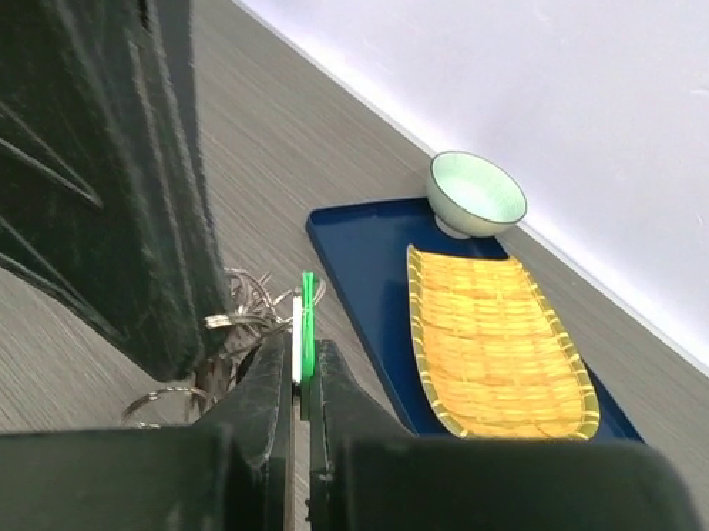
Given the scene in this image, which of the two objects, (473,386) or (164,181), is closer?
(164,181)

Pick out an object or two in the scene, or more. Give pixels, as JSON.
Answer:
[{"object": "green key", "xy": [308, 316]}]

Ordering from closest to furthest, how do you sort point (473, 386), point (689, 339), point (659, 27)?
point (473, 386) → point (659, 27) → point (689, 339)

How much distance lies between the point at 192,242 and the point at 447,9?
2.086 feet

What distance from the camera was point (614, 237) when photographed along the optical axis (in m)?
0.657

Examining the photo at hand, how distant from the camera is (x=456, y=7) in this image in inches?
25.63

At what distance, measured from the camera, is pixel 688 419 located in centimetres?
57.4

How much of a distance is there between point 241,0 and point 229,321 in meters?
0.815

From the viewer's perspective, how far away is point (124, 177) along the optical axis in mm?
97

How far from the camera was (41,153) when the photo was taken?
0.100 m

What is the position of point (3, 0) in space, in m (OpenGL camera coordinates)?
(-0.060, 0.045, -0.092)

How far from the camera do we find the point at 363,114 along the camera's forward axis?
72.8 cm

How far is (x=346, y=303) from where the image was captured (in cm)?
51.1

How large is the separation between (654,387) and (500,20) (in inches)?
16.65

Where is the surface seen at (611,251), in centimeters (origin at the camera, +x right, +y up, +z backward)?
(29.7, 1.6, -66.6)

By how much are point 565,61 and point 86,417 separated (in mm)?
570

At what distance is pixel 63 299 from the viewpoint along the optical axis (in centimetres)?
11.0

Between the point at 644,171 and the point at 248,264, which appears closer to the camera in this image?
the point at 248,264
